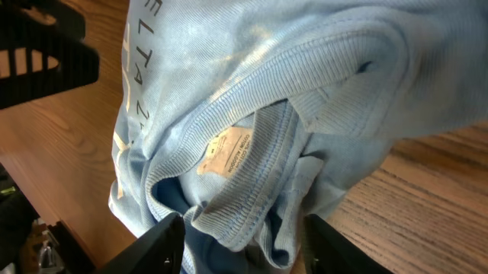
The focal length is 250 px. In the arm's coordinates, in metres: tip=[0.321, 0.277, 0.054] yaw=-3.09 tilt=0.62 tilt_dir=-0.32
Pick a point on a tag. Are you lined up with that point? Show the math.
Tag: at (227, 148)
Spot straight below the gripper: (262, 208)
Error right in the image ~ -0.024 m
Error up in the image ~ 0.022 m
Image right, in the arm's axes = (cos(yaw), sin(yaw)) = (cos(-3.09), sin(-3.09)) = (-0.999, -0.052)
Image up, in the arm's axes = (-sin(yaw), cos(yaw)) = (0.052, -0.999)
Move = error right * image right + error up * image up = -0.024 * (-0.999, -0.052) + 0.022 * (0.052, -0.999) = (0.025, -0.021) m
Goal = tip + move = (0.321, 0.277) + (0.025, -0.021) = (0.346, 0.256) m
Distance to move = sqrt(0.025**2 + (-0.021)**2) = 0.033 m
Lined up (within 0.02 m)? 0.033 >= 0.02, so no
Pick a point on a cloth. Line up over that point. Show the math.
Cloth: at (346, 75)
Spot straight below the gripper: (262, 208)
Error right in the image ~ 0.026 m
Error up in the image ~ 0.057 m
Image right, in the arm's axes = (cos(yaw), sin(yaw)) = (cos(-3.09), sin(-3.09)) = (-0.999, -0.052)
Image up, in the arm's axes = (-sin(yaw), cos(yaw)) = (0.052, -0.999)
Move = error right * image right + error up * image up = 0.026 * (-0.999, -0.052) + 0.057 * (0.052, -0.999) = (-0.023, -0.058) m
Goal = tip + move = (0.321, 0.277) + (-0.023, -0.058) = (0.298, 0.219) m
Distance to move = sqrt((-0.023)**2 + (-0.058)**2) = 0.062 m
Lined up already (within 0.02 m)? 0.062 >= 0.02, so no
